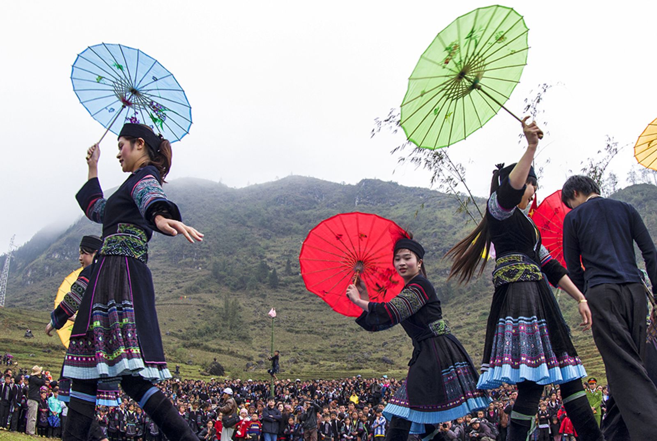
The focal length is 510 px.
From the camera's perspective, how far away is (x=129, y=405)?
19188 millimetres

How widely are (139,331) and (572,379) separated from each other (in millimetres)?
2551

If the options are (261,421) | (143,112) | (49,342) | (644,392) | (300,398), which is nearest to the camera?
(644,392)

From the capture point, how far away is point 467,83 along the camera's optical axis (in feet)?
12.3

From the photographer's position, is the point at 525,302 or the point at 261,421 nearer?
the point at 525,302

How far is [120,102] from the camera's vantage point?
169 inches

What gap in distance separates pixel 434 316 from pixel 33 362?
47.8 meters

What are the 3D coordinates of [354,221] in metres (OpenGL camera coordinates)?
(0.25, -0.01, -4.91)

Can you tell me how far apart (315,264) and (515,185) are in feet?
8.08

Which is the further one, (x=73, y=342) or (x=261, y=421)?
(x=261, y=421)

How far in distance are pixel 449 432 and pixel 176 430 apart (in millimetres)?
11093

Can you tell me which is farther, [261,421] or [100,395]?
[261,421]

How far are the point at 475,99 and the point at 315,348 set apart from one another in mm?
75936

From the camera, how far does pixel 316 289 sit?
16.9 ft

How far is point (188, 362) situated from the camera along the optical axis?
205 ft

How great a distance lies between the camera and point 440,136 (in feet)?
13.0

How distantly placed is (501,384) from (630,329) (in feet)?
2.68

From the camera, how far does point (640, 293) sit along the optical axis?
3.01 meters

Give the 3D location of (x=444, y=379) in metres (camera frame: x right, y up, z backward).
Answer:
(0.79, -1.09, -3.52)

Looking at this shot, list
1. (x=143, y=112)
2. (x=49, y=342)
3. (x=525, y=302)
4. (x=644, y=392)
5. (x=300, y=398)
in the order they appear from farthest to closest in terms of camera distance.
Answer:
(x=49, y=342) → (x=300, y=398) → (x=143, y=112) → (x=525, y=302) → (x=644, y=392)

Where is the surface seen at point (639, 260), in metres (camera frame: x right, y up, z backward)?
(24.73, -3.19, -40.81)

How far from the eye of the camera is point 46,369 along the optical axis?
3841 centimetres

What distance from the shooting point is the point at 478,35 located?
355 centimetres
